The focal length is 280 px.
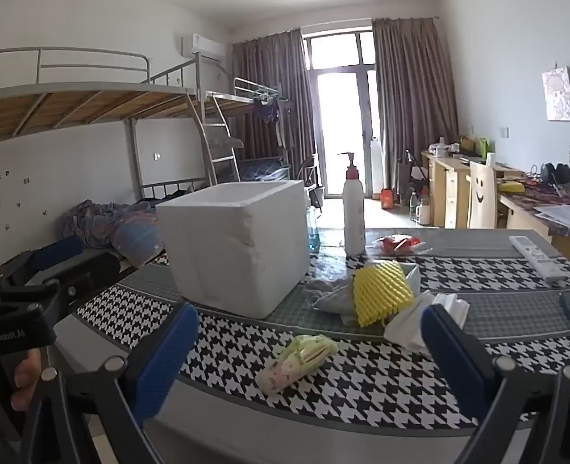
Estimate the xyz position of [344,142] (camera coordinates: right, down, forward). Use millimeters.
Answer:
(888, -1347, 3920)

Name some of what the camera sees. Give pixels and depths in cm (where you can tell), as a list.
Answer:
- white pump bottle (353,209): 49.4 cm
- grey cloth (331,298): 34.8 cm
- white remote (538,256): 34.1 cm
- white foam box (237,245): 33.3 cm
- yellow foam net (380,294)
- red packet (396,243): 49.9 cm

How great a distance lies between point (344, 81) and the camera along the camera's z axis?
141.85 inches

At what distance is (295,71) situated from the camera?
361.2cm

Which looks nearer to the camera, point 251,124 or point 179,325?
point 179,325

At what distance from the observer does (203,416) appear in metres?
0.216

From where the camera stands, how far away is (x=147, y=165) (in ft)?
8.882

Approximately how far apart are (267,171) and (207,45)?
2.093 meters

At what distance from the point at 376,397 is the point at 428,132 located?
3.896m

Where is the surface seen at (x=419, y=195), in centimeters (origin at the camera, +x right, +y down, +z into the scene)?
(155.2, -42.8, 289.3)

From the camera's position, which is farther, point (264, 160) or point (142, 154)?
point (264, 160)

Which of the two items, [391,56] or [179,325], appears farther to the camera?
[391,56]

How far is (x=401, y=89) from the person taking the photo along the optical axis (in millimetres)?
3176

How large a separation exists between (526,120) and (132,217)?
2.708 m

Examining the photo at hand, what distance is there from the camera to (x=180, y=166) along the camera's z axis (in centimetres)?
324.2

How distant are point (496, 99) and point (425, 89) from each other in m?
1.620

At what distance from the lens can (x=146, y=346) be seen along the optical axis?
7.9 cm

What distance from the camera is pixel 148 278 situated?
52.6 centimetres
